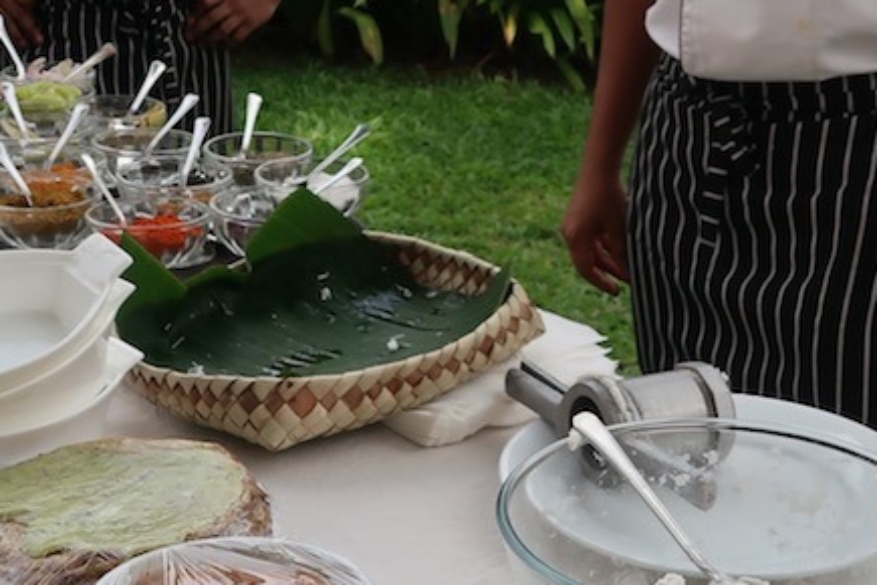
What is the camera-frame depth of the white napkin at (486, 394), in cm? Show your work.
Edge pixels: (407, 440), (596, 332)
Physical size across the view ≈ 19.7 cm
Apparent size = √((596 − 407)² + (440 − 332)²) = 218 px
Focal length ≈ 1690 px
Depth = focal length × physical size / apparent size = 1690 × 19.7 / 218 = 152.7 cm
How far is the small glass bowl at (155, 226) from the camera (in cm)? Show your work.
Edge pixels: (103, 226), (209, 226)
Physical size across the view ≈ 12.1 cm
Apparent size = 209 − 103 = 106 px
Depth = focal length × physical size / apparent size = 1690 × 12.1 / 106 = 192.9 cm
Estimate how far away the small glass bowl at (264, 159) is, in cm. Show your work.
Edge pixels: (203, 151), (310, 169)
Physical size across the view ≈ 13.3 cm
Apparent size = √((310 − 203)² + (169 − 151)²) = 109 px
Depth = focal length × physical size / apparent size = 1690 × 13.3 / 109 = 206.2 cm
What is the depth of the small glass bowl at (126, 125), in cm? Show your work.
Edge pixels: (87, 123), (162, 123)
Physical size across the view ≈ 10.2 cm
Apparent size = 162 − 87 = 75 px
Depth = focal length × physical size / apparent size = 1690 × 10.2 / 75 = 229.8 cm
